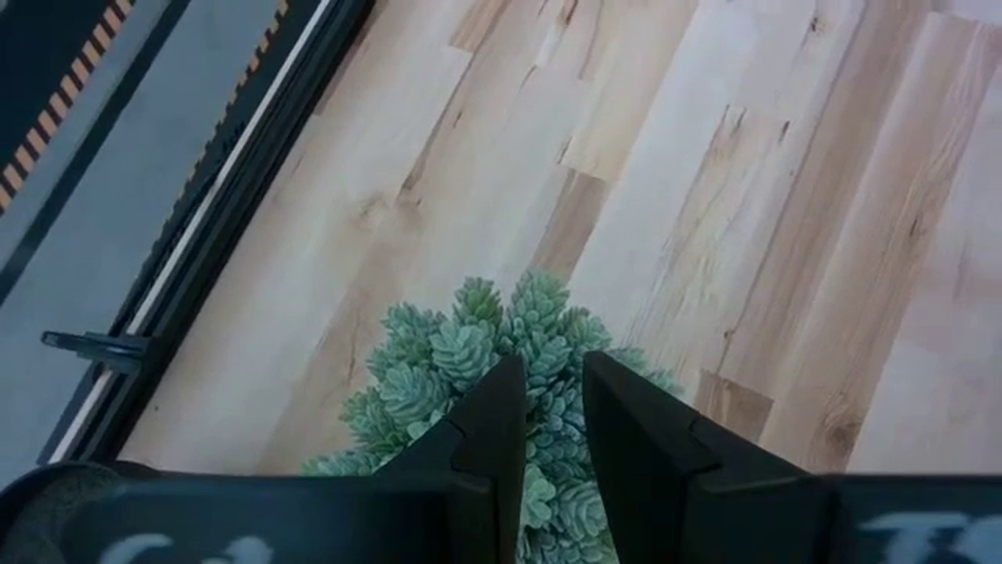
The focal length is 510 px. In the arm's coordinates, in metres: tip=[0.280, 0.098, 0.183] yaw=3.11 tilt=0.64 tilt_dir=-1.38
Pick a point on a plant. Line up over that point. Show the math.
Plant: at (440, 351)
Going straight down, the gripper lands at: (570, 399)
Gap right in the picture ≈ -0.044 m
Gap up in the picture ≈ 0.016 m
Picture right, in the arm's axes = (cos(yaw), sin(yaw)) = (cos(3.11), sin(3.11)) = (-1.000, 0.032)
Picture up, in the arm's axes = (-sin(yaw), cos(yaw)) = (-0.032, -1.000)
Move = gap right × picture right + gap up × picture up = -0.044 × (-1.000, 0.032) + 0.016 × (-0.032, -1.000) = (0.043, -0.017) m
Goal = tip + move = (0.280, 0.098) + (0.043, -0.017) = (0.323, 0.081) m
Distance to move = √(0.043² + (-0.017)²) = 0.046 m
Lined up to begin with (within 0.02 m)? 0.046 ≥ 0.02, so no
